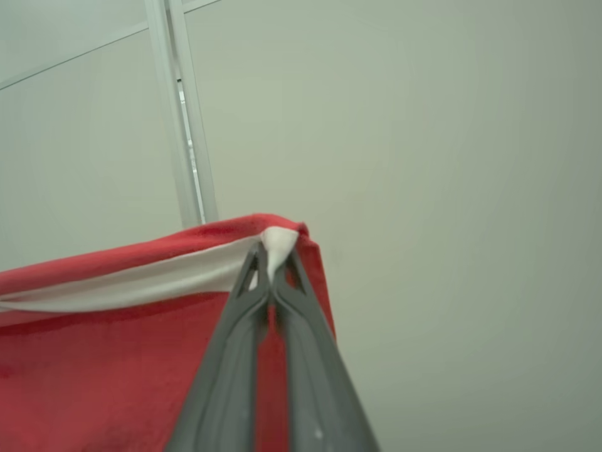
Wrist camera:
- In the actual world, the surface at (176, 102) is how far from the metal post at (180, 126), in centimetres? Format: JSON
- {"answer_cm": 4.4}
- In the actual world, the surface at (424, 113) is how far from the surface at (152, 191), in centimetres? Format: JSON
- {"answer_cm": 48.8}
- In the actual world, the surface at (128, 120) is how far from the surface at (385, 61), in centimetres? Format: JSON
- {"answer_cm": 46.6}
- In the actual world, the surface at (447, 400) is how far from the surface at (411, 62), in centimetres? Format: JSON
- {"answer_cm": 56.9}
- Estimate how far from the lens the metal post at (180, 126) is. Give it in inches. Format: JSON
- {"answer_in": 21.6}
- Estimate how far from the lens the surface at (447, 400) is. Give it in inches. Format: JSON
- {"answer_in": 22.4}
